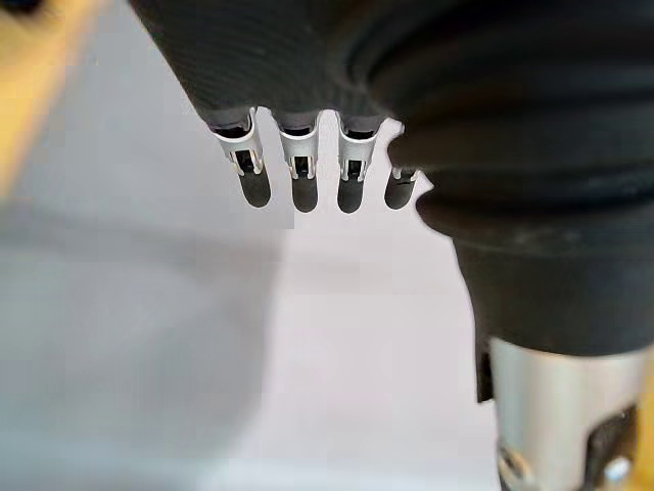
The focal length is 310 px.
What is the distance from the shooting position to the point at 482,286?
6.4 cm

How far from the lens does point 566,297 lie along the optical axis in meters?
0.053

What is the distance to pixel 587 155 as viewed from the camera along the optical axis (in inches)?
1.69

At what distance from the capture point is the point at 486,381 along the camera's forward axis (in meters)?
0.079

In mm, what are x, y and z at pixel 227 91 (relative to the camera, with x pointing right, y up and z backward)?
(-27, 41, -77)

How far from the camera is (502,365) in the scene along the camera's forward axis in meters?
0.068

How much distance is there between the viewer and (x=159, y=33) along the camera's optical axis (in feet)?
0.212

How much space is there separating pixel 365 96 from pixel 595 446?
3.37 inches

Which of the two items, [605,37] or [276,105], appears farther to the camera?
[276,105]

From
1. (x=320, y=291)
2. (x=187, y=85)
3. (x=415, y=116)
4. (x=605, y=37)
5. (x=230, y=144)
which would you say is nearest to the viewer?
(x=605, y=37)

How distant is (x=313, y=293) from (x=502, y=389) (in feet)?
1.642

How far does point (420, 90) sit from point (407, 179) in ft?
0.304

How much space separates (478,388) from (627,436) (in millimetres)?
32

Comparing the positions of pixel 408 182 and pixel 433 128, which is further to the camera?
pixel 408 182

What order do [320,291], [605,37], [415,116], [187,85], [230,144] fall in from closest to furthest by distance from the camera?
[605,37], [415,116], [187,85], [230,144], [320,291]

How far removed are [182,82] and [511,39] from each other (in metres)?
0.075

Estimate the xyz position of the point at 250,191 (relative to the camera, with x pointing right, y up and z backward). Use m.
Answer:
(-0.046, 0.035, -0.171)

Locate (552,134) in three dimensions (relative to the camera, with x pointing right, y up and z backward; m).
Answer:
(0.030, 0.017, -0.043)

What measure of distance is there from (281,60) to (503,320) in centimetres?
7.1

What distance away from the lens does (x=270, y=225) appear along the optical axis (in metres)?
0.567

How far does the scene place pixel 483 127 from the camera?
0.048 meters

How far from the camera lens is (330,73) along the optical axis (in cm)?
6.7
